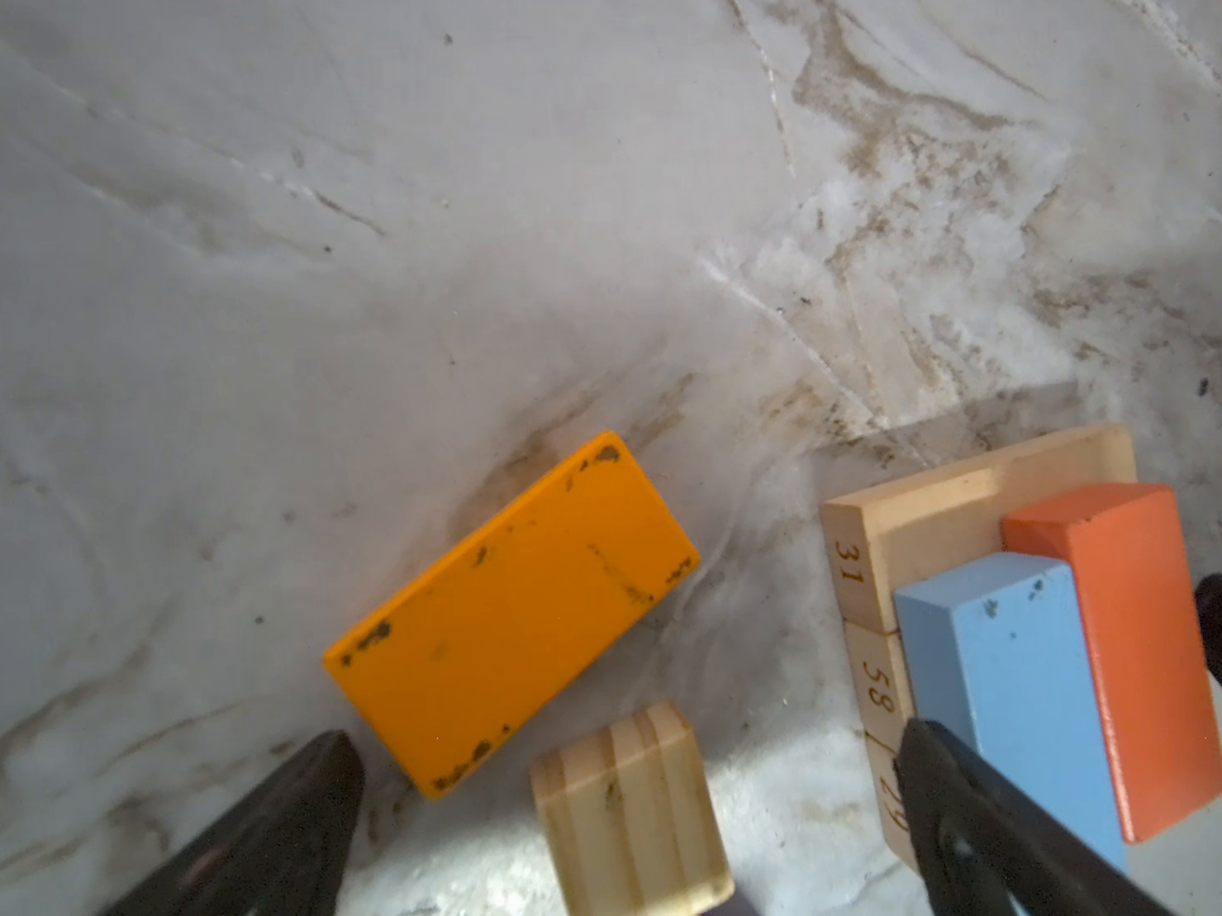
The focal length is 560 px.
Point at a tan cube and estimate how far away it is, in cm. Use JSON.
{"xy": [618, 790], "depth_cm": 9.7}
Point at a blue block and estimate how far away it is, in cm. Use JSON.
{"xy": [993, 628], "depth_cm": 10.1}
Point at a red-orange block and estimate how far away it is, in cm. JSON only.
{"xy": [1109, 529], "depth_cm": 10.8}
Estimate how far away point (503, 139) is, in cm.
11.0
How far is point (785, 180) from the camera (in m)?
0.13
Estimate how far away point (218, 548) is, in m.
0.10
